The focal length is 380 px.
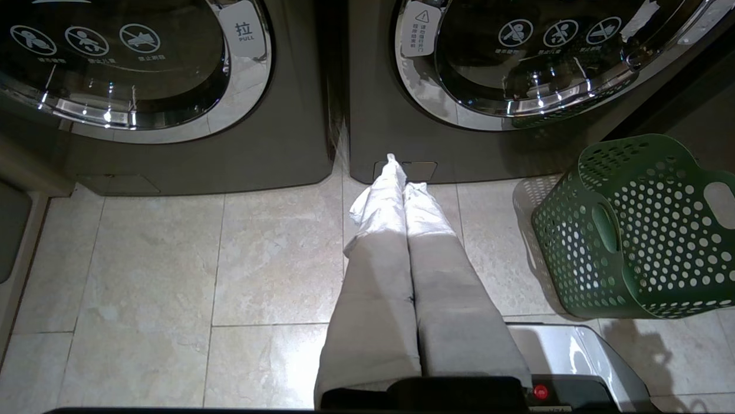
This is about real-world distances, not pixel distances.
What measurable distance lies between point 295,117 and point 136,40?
31.0 centimetres

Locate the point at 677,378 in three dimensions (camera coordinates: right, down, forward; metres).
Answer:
(0.790, 0.437, 0.973)

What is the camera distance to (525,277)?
1.06m

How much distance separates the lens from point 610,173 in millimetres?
1011

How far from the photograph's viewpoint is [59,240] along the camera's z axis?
1054 mm

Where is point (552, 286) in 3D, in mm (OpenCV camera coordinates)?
(505, 218, 1050)

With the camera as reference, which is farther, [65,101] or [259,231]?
[259,231]

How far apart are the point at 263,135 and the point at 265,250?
350 millimetres

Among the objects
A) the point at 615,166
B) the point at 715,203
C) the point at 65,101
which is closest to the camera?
the point at 65,101

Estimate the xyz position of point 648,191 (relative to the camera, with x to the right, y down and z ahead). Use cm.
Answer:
(70.3, -3.8, 96.1)

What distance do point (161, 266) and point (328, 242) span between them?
0.46m

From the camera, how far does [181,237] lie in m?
1.07

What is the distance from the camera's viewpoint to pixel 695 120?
887 mm

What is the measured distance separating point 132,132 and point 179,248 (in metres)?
0.40

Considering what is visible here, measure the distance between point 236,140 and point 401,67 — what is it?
410 mm

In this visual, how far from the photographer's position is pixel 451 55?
66.8 centimetres

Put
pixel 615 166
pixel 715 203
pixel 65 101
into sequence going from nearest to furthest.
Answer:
pixel 65 101 < pixel 715 203 < pixel 615 166

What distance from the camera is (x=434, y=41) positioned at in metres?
0.62

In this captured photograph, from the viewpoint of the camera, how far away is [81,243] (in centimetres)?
105.3

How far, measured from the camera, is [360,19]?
0.59m

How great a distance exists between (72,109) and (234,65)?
33.7cm

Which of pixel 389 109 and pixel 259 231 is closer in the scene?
pixel 389 109
